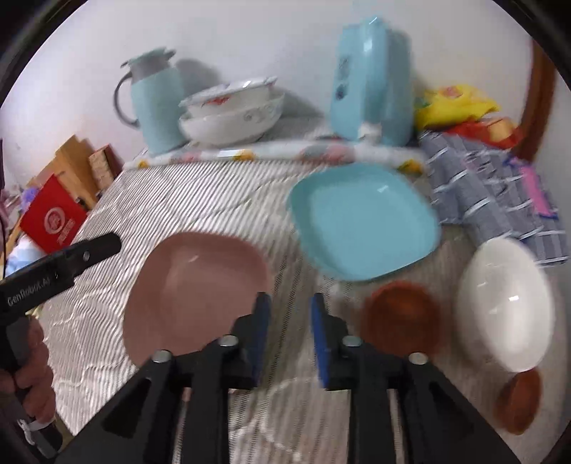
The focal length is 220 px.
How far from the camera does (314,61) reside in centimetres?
32.2

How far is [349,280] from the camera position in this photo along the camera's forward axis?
0.195 metres

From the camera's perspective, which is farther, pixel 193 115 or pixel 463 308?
pixel 193 115

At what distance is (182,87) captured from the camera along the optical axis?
339 millimetres

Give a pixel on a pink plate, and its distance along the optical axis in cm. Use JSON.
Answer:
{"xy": [200, 296], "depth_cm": 19.1}

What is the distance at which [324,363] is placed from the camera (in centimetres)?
7.2

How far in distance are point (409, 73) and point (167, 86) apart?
43.7cm

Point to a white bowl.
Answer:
[506, 303]

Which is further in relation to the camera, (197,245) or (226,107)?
(226,107)

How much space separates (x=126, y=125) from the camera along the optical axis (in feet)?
1.580

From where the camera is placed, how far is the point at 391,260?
195 millimetres

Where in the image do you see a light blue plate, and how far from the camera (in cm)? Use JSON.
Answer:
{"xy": [360, 221], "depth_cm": 22.5}

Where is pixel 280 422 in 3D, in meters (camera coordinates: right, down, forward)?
(-0.007, 0.139, 0.128)

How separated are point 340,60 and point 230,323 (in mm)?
368

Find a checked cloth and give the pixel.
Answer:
(492,186)

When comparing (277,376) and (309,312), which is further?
(309,312)

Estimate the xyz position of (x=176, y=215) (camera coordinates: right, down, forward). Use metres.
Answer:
(-0.160, -0.040, 0.278)

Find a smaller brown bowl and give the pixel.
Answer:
(521, 399)

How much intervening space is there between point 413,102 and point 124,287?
0.500 meters

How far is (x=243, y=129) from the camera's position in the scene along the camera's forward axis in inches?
11.78

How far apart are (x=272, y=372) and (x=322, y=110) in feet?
1.558

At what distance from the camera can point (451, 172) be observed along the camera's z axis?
193 mm
